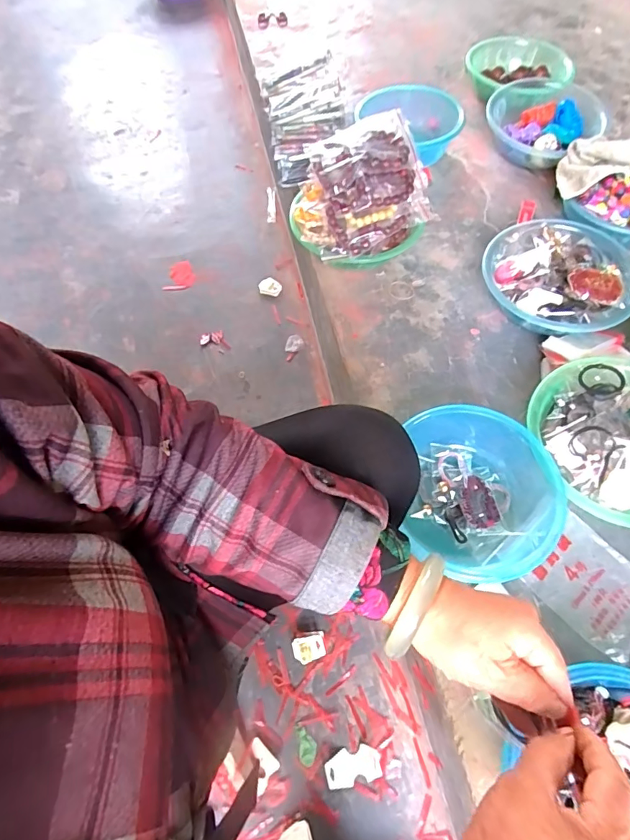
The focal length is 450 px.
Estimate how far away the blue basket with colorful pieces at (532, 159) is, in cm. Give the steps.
Endpoints: (486, 122), (607, 122)
True size ~ 24.8 cm
Size in pixels = 607 - 486 = 121 px
Depth = focal length * true size / size in pixels = 450 * 24.8 / 121 = 92.2 cm
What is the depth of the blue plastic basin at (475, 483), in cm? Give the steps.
Endpoints: (479, 406), (479, 585)
True size ~ 23.4 cm
Size in pixels = 585 - 406 = 179 px
Depth = focal length * true size / size in pixels = 450 * 23.4 / 179 = 58.8 cm
